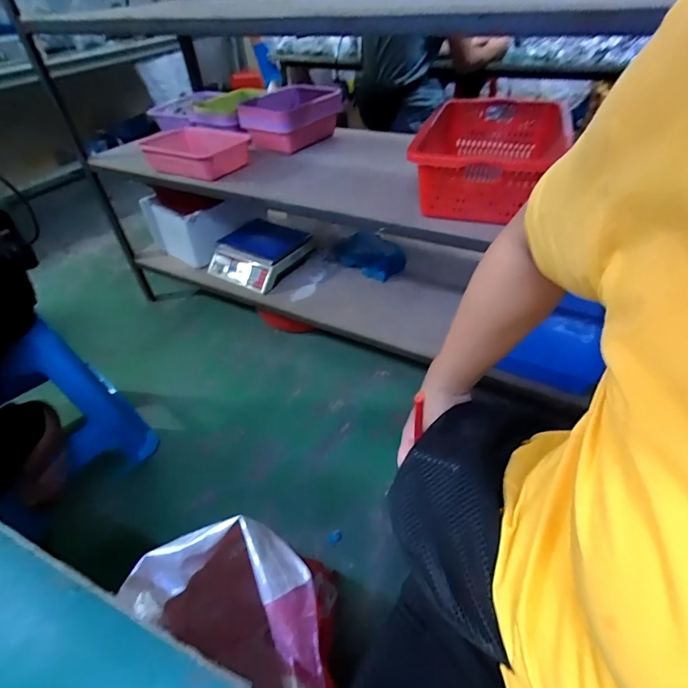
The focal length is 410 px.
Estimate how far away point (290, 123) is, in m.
1.195
